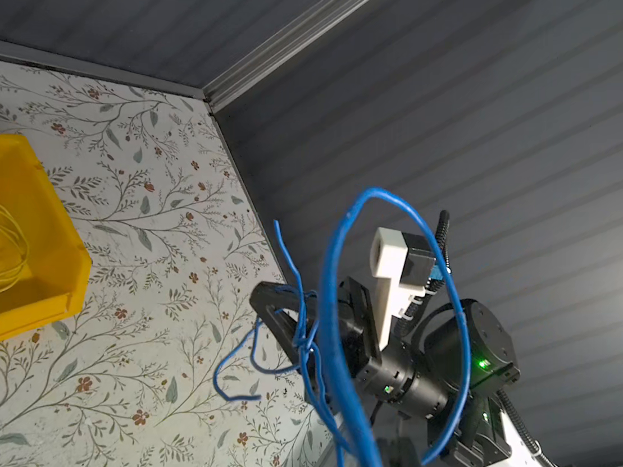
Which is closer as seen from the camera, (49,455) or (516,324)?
(49,455)

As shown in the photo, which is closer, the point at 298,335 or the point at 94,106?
the point at 298,335

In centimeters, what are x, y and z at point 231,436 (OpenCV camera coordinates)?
(-11.2, 28.9, 60.3)

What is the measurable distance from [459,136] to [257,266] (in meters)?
0.464

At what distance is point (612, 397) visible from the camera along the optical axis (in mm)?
610

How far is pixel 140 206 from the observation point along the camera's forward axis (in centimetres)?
64.7

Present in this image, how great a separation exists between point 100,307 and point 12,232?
0.118 metres

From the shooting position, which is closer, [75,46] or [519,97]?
[519,97]

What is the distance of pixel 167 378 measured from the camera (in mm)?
567

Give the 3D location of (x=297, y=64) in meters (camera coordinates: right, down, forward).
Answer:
(-0.019, -0.330, 0.829)

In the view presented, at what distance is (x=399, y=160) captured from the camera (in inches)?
29.49

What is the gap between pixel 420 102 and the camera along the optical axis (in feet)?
2.335

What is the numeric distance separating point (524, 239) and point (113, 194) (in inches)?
26.84

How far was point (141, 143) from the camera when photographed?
27.31 inches

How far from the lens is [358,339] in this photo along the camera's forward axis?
1.010 feet

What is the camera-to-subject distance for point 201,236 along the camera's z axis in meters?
0.716

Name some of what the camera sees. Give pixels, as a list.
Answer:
- cable (328, 292)

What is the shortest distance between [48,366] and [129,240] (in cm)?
18.5
